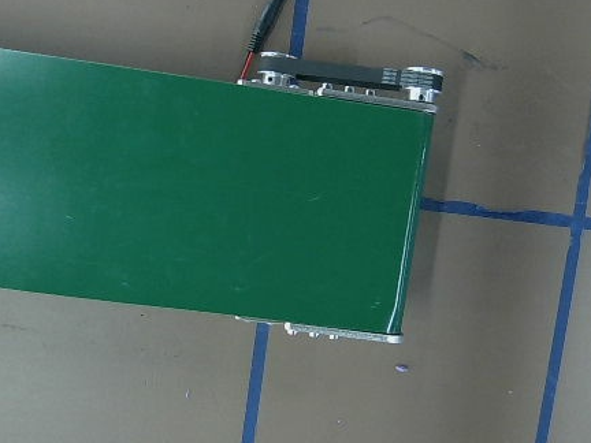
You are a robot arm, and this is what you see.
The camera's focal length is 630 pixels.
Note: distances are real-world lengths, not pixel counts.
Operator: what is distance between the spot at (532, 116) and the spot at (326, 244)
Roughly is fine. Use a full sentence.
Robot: Going straight from the spot at (532, 116) to the spot at (326, 244) covers 204 mm.
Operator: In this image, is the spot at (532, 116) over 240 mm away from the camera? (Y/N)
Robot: Y
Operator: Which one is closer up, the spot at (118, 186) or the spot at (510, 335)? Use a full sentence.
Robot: The nearer to the camera, of the spot at (118, 186) and the spot at (510, 335), is the spot at (118, 186).
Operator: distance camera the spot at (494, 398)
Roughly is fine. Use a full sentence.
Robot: The spot at (494, 398) has a depth from the camera of 510 mm.
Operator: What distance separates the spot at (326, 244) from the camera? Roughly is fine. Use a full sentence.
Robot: The spot at (326, 244) is at a depth of 417 mm.
